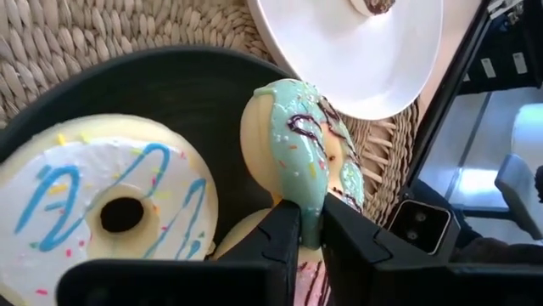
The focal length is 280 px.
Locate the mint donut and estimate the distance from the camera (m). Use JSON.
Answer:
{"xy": [307, 161], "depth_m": 0.090}

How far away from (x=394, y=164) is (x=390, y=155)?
0.010 meters

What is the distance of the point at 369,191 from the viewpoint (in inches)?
10.07

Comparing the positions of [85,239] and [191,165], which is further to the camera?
[191,165]

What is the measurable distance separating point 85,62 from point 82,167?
0.061 m

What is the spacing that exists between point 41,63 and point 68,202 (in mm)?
69

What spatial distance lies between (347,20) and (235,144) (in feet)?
0.457

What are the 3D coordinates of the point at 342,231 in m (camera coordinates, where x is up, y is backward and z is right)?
(-0.020, -0.070, 0.018)

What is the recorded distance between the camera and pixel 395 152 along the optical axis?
0.271 metres

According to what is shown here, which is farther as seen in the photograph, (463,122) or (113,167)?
(463,122)

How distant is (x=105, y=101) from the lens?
0.112 metres

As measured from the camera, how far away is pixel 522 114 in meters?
2.438

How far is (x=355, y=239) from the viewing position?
0.216 feet

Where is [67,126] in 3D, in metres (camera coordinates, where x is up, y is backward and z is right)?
(0.010, -0.097, -0.074)

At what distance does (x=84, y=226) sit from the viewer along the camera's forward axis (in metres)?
0.096

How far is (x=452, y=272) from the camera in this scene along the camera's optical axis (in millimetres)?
34

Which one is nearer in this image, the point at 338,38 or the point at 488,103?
the point at 338,38

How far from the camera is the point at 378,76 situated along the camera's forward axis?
238mm

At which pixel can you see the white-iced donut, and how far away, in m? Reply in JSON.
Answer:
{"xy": [107, 212], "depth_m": 0.106}
